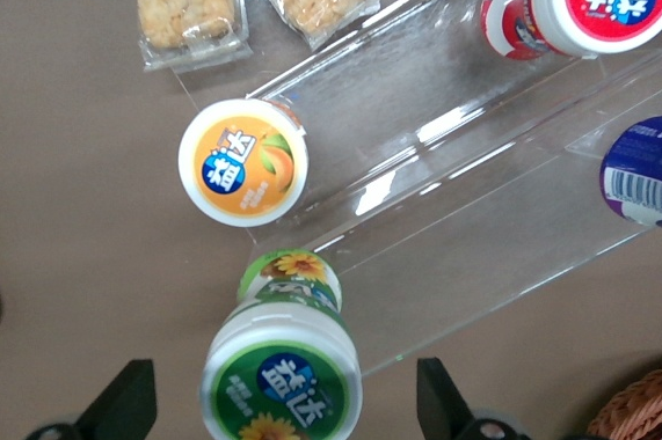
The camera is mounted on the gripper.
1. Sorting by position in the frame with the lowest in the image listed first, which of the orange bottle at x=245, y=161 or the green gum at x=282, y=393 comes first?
the green gum
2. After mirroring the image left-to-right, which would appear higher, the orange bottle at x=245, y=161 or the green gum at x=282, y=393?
the orange bottle
